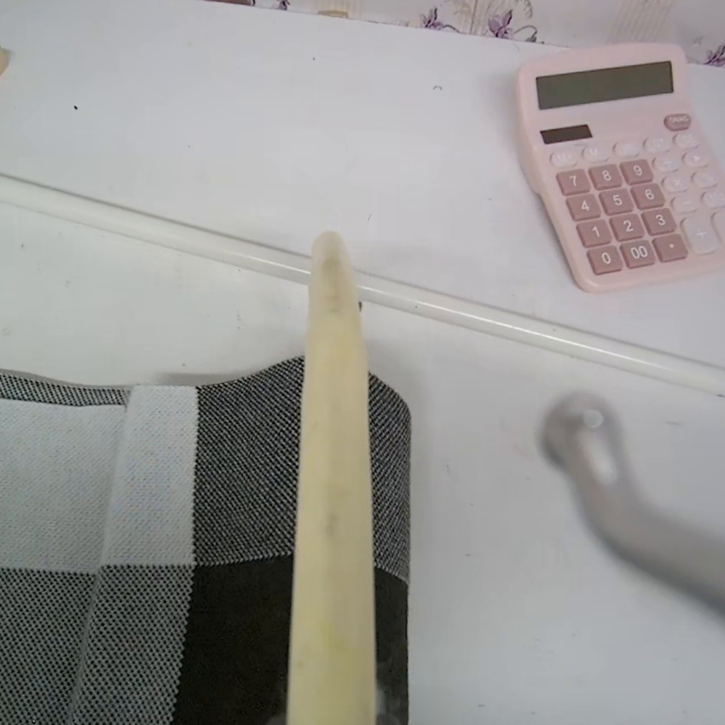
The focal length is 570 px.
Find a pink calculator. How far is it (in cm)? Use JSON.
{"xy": [627, 176], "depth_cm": 35.1}
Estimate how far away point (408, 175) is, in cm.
37.1
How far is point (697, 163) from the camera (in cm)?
35.9
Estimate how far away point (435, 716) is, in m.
0.238
